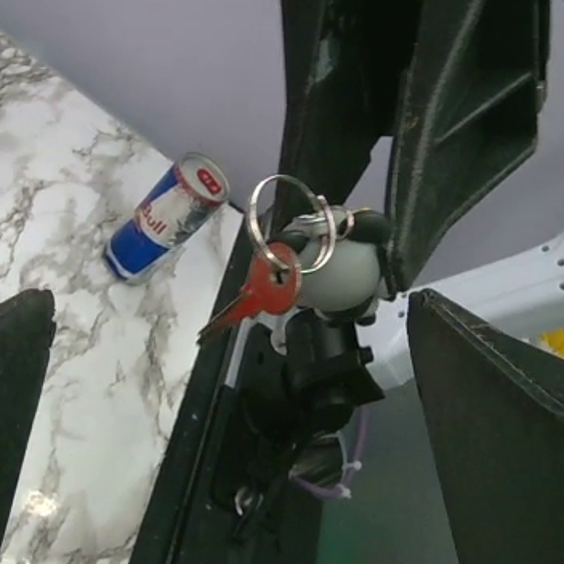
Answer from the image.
**Question:** With focus locked on the blue can located at <191, 191>, does the thin key located at <269, 290> sit in front of the focus or behind the focus?
**Answer:** in front of the focus

**Question:** Which side should I shove the blue can located at <191, 191> from, right or left, so it slides out of the frame across the more distant side edge?
**Answer:** left

**Question:** Would the blue can located at <191, 191> need a longer hook than the thin key located at <269, 290> to pull it in to the camera?
**Answer:** yes

**Question:** If someone crossed the blue can located at <191, 191> over to the gripper's opposite side, would it move left or right as seen by the camera?
**Answer:** right

